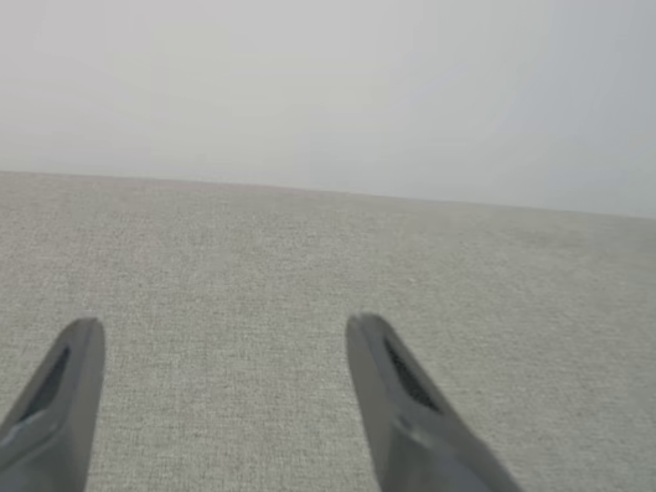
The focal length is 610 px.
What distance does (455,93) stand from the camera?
71.3cm

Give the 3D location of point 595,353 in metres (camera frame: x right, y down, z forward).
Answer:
(0.143, 0.058, 0.357)

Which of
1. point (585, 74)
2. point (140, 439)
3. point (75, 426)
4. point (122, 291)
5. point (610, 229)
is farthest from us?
point (585, 74)

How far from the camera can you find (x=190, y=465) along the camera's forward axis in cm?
24.8

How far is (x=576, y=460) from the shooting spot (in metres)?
0.288

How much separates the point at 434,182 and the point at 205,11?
1.092 ft

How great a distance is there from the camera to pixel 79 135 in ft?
2.139

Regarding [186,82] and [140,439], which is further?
[186,82]

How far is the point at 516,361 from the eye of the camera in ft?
1.117

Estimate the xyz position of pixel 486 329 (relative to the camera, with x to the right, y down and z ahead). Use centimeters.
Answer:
(8.7, 4.6, 36.1)

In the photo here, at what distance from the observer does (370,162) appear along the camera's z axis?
733 mm

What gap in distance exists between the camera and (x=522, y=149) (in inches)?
29.99

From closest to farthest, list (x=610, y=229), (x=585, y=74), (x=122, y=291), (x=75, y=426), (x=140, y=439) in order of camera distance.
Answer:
(x=75, y=426) < (x=140, y=439) < (x=122, y=291) < (x=610, y=229) < (x=585, y=74)

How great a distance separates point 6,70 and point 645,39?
0.692 metres

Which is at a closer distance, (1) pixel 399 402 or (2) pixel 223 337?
(1) pixel 399 402

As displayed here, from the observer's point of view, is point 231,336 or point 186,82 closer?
point 231,336

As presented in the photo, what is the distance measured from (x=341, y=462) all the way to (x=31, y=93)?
544 millimetres

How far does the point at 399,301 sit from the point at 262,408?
0.406ft

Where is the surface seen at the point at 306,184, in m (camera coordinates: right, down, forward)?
(-0.025, -0.074, 0.730)

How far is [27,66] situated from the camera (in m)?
0.606

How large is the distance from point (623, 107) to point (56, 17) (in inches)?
25.09

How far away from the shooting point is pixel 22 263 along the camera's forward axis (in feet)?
1.177

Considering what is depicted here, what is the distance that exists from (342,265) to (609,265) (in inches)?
7.53
